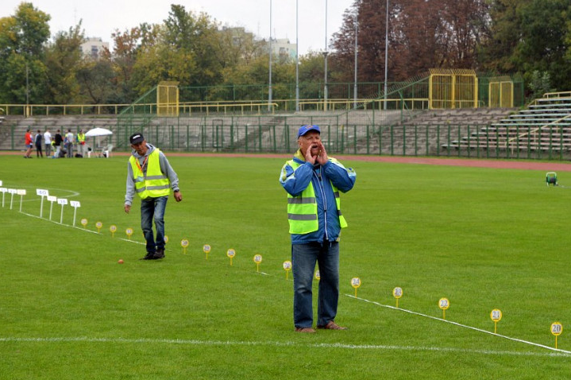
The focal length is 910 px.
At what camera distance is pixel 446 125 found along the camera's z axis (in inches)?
2393

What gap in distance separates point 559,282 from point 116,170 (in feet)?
110

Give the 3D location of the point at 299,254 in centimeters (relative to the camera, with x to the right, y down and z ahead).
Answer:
(15, 67, 943)

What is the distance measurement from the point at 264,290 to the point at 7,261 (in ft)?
15.9

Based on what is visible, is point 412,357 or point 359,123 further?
point 359,123

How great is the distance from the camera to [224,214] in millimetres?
21862

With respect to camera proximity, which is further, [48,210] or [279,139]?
[279,139]

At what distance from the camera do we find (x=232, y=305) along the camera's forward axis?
426 inches

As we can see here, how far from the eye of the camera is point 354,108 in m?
75.7

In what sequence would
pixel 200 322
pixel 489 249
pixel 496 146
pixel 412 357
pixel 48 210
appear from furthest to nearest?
pixel 496 146 > pixel 48 210 > pixel 489 249 > pixel 200 322 > pixel 412 357

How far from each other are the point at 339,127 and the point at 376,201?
4448 centimetres

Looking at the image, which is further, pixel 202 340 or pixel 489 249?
pixel 489 249

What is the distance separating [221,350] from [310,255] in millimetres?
1448

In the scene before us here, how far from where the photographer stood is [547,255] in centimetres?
1457

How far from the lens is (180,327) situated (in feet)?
31.6

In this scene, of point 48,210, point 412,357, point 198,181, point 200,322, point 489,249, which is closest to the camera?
point 412,357

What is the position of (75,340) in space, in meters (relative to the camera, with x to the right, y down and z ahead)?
(-2.07, 1.48, 9.04)

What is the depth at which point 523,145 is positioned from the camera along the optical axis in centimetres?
5467

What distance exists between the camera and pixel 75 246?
52.6 feet

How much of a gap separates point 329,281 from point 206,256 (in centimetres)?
541

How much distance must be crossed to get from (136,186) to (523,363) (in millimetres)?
8425

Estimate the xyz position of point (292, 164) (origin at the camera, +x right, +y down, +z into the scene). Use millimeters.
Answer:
(73, -254, 9244)

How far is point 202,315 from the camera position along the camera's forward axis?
10254 mm
